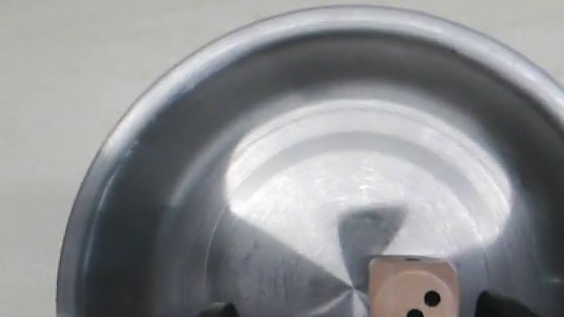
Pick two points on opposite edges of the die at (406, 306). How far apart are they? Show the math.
Physical span ≈ 2.7 cm
Opposite edges: (371, 305), (458, 308)
Span in the image = √((458 − 371)² + (308 − 305)²) = 87 px
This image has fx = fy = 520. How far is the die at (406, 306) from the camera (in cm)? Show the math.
Depth = focal length × physical span / span in the image = 520 × 2.7 / 87 = 16.1 cm
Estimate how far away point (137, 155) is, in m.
0.159
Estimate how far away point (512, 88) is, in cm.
15.8
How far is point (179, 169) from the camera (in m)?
0.180
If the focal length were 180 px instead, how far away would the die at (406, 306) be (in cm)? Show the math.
Depth = focal length × physical span / span in the image = 180 × 2.7 / 87 = 5.6 cm
